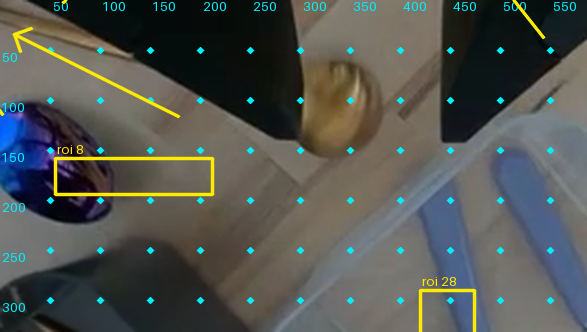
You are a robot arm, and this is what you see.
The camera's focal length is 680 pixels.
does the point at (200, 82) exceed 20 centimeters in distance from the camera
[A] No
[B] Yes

A

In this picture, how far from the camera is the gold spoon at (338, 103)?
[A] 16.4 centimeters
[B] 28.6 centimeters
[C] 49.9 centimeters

B

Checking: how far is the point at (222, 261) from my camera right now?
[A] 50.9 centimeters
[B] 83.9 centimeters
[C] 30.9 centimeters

C

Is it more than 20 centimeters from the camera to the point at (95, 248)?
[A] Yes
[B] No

A

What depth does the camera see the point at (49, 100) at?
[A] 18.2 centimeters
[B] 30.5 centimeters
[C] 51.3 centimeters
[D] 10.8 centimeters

B

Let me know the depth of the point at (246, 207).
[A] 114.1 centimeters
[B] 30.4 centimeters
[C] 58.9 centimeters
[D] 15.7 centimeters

B

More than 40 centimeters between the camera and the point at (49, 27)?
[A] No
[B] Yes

A

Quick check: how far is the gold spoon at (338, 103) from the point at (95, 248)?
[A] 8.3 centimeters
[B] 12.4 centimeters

B

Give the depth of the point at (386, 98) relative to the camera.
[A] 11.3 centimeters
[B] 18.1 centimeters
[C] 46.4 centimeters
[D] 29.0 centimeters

D

